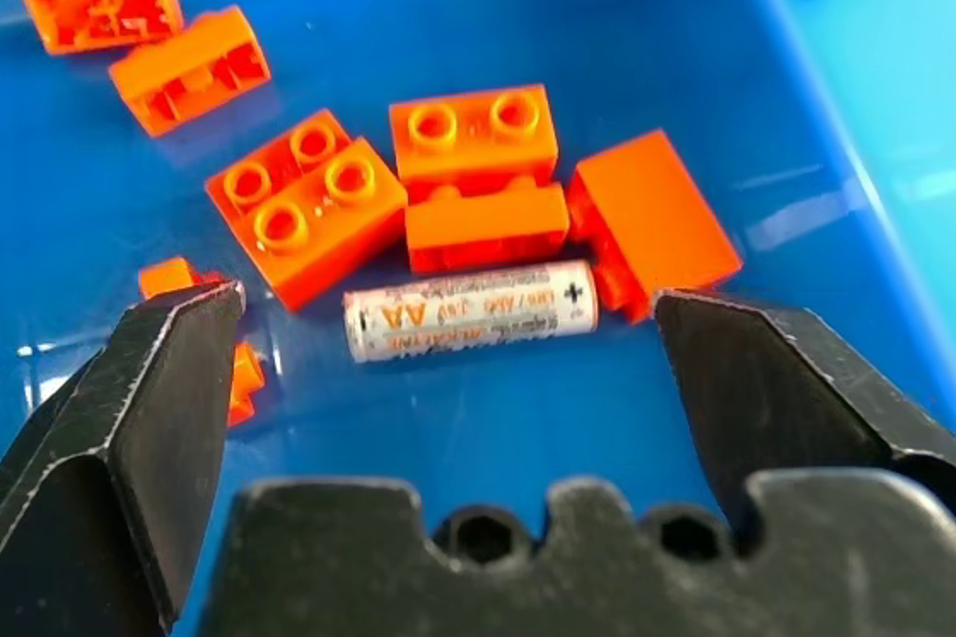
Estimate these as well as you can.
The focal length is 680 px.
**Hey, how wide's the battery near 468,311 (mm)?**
14 millimeters

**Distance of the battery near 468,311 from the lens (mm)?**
125 millimeters

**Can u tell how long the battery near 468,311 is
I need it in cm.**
4.7 centimeters

